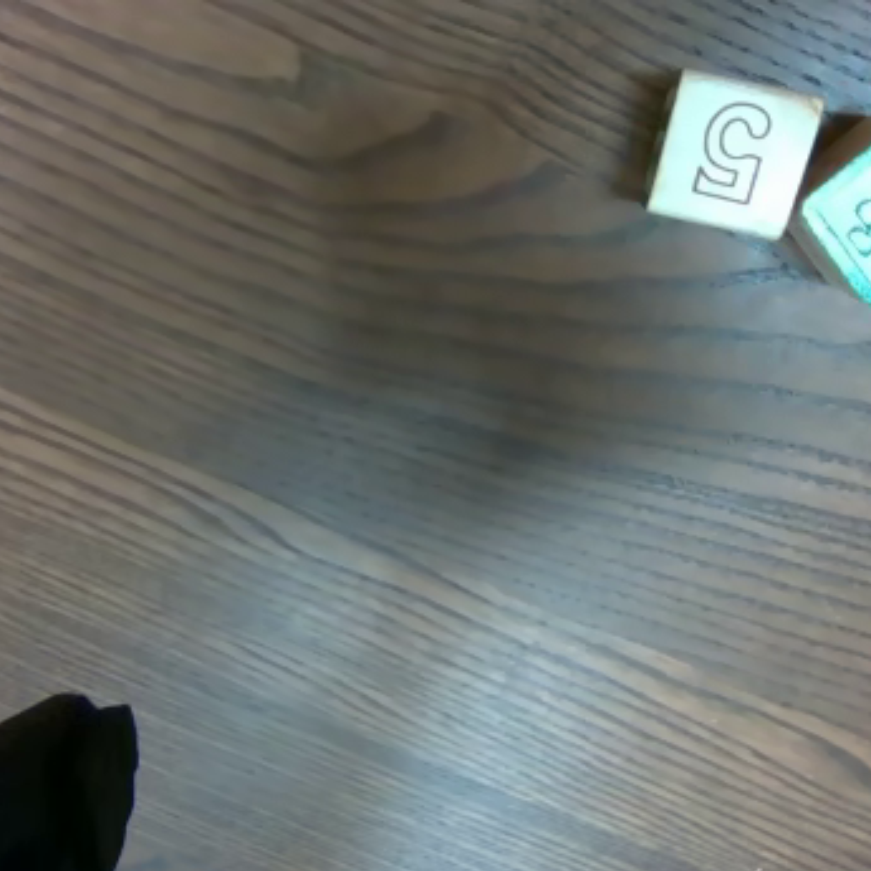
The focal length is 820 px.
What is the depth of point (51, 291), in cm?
23.3
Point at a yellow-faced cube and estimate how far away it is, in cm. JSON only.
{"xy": [743, 124], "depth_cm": 17.2}
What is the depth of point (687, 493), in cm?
23.4
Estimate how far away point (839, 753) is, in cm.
26.0
